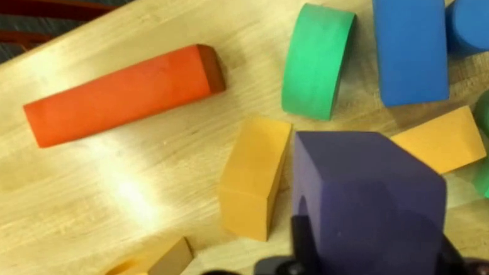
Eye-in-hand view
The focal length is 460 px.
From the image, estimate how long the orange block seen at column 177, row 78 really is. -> 6 inches
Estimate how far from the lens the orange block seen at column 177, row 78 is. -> 13 inches
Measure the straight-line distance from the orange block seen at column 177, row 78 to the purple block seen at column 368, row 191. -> 9 inches
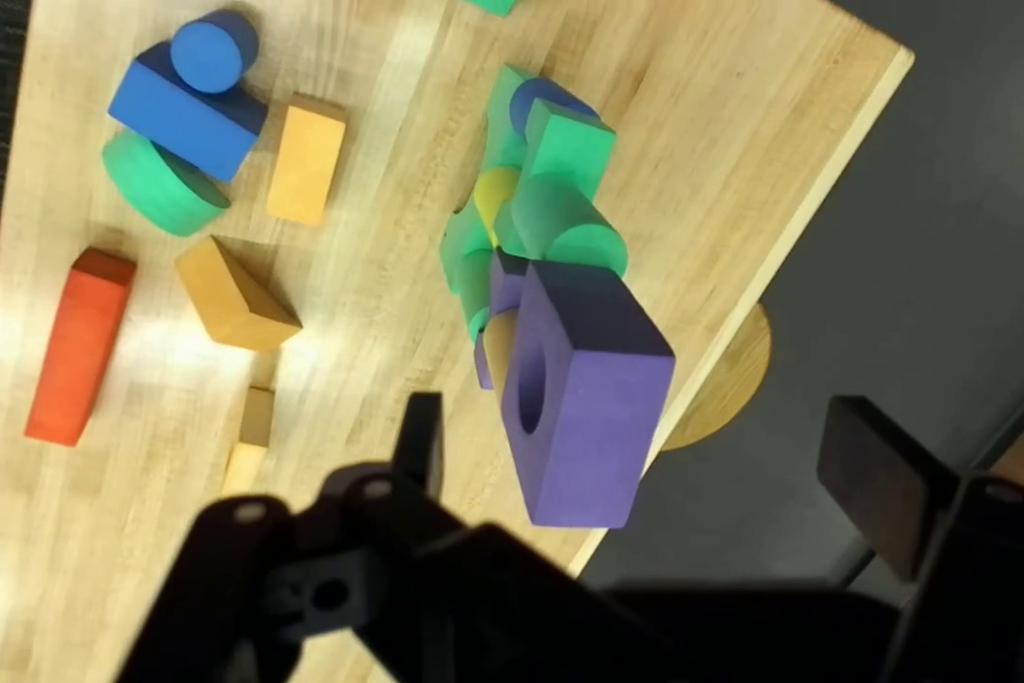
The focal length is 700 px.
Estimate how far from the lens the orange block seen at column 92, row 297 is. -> 19 inches
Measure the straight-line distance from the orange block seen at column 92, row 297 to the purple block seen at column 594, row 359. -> 16 inches
